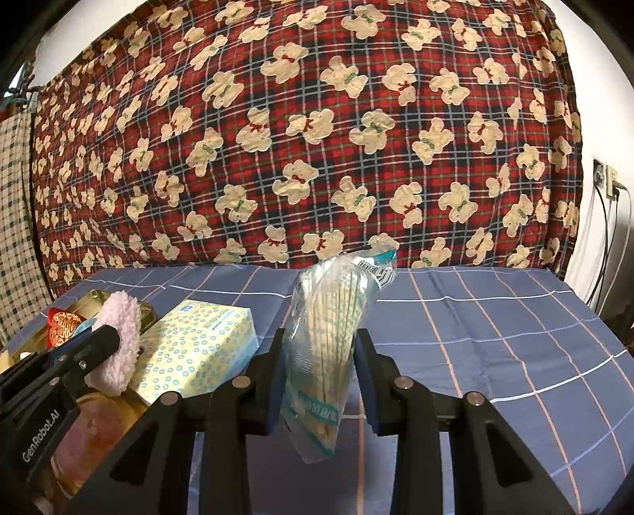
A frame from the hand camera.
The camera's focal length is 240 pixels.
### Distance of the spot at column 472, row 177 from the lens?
33.2 centimeters

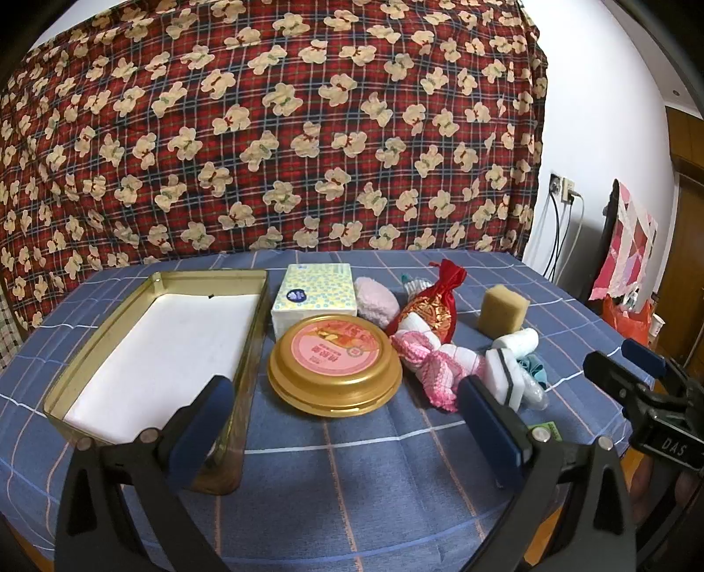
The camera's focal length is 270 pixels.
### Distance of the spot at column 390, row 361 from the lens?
21.7 centimeters

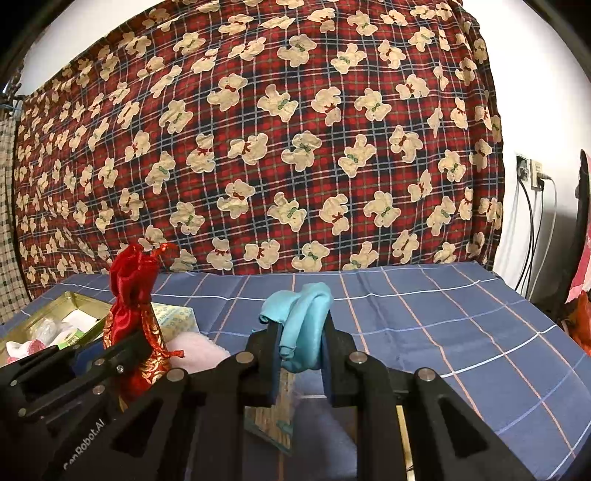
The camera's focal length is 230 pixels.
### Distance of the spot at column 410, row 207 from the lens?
40.5 centimeters

